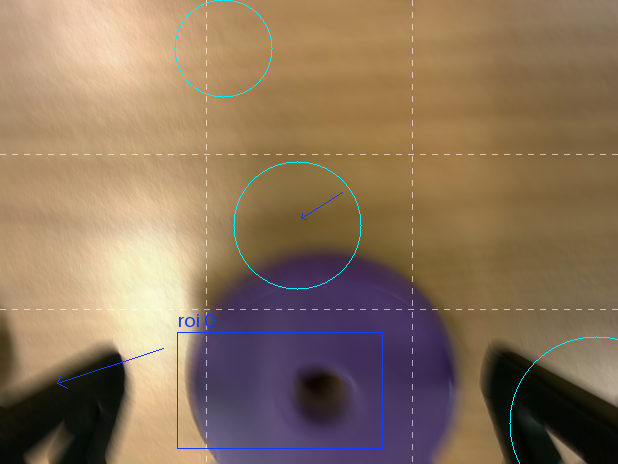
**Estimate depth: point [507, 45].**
104 mm

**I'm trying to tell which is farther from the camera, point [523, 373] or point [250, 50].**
point [250, 50]

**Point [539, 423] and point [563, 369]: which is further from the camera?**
point [563, 369]

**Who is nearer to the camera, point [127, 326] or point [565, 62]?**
point [565, 62]

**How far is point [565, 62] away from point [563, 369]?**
94 mm

